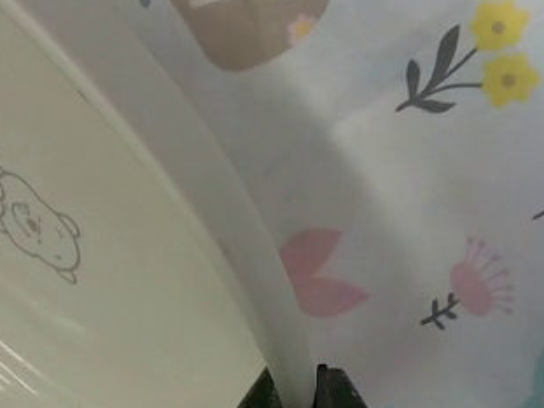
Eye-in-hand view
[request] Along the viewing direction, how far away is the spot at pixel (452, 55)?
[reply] 0.189 m
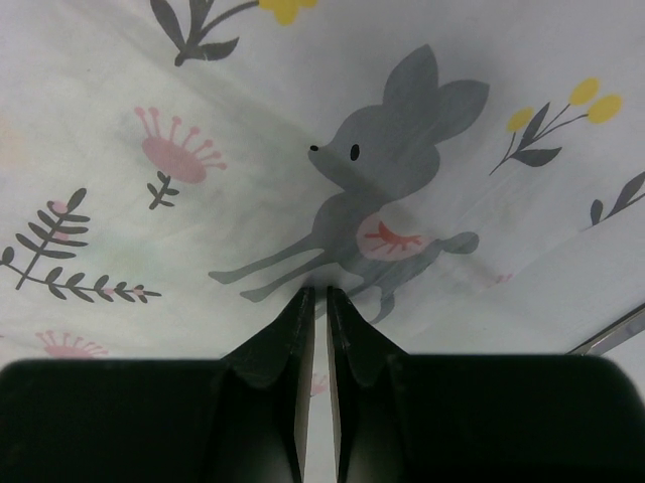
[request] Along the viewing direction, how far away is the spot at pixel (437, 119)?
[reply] 0.101 m
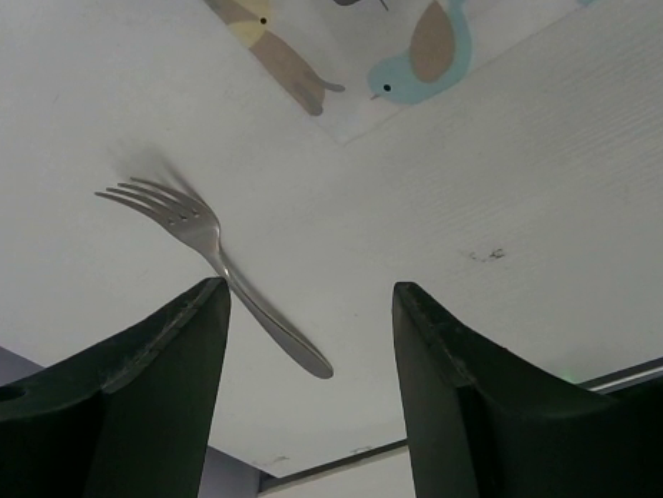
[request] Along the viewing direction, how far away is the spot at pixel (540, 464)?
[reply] 0.052 m
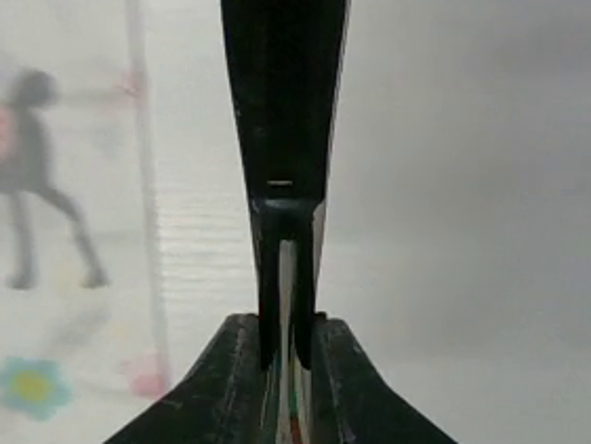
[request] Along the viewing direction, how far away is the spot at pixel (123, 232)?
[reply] 0.266 m
